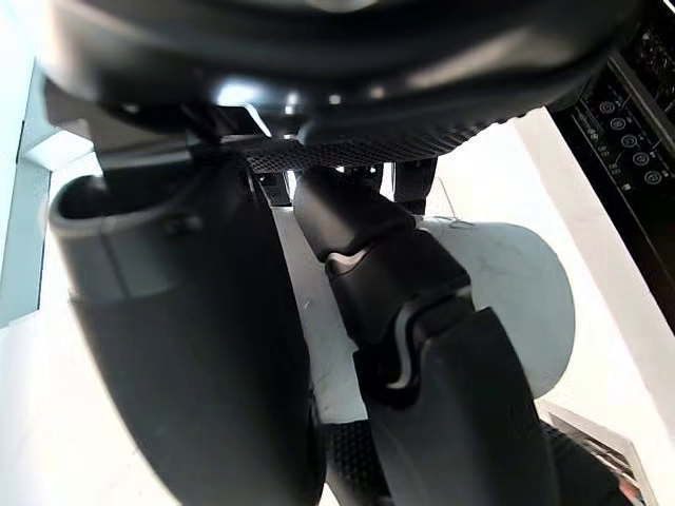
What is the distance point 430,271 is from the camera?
6.1 cm

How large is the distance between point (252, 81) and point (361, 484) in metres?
0.097

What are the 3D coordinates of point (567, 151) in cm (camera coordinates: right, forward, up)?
(24.1, 34.0, 11.5)

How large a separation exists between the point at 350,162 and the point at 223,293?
0.158 ft

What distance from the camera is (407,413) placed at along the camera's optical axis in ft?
0.201

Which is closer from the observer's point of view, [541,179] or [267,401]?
[267,401]

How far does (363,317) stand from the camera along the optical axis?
66mm

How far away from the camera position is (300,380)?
0.069 meters

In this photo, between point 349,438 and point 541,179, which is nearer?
point 349,438

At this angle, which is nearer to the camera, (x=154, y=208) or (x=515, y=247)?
(x=154, y=208)

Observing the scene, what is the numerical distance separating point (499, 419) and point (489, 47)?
6.1 cm

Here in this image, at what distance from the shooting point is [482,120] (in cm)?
6.2

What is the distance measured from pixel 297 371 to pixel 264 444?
1.5 centimetres

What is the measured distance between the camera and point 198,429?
0.057 meters

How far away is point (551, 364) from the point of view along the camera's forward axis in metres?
0.100

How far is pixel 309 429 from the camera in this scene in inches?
2.81

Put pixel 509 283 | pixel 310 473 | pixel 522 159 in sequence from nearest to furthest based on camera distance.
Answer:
1. pixel 310 473
2. pixel 509 283
3. pixel 522 159

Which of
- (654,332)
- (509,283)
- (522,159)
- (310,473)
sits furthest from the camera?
(522,159)

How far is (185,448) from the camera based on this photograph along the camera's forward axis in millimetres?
58

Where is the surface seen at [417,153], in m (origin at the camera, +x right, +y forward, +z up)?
(0.018, 0.079, 0.026)

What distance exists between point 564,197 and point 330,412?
14.22 inches

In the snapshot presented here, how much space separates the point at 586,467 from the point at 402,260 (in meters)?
0.062

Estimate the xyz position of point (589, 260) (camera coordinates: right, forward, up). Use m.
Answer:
(0.242, 0.312, -0.003)
